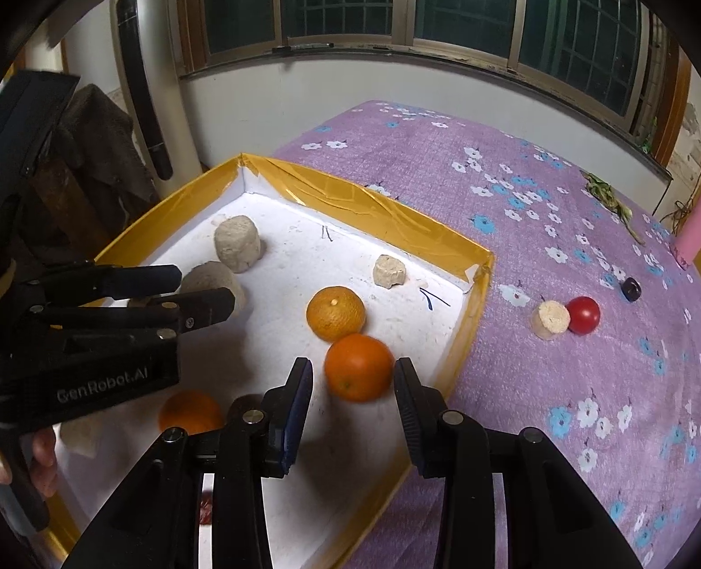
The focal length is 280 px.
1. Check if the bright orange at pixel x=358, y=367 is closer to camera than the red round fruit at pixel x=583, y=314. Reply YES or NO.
YES
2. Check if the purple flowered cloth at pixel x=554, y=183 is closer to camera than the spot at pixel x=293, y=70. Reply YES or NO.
YES
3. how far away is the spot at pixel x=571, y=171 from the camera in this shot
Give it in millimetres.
353 mm
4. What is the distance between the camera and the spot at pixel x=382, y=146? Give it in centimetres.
32 cm
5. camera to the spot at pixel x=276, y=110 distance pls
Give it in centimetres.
122 cm
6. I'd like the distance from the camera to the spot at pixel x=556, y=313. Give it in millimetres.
157 mm
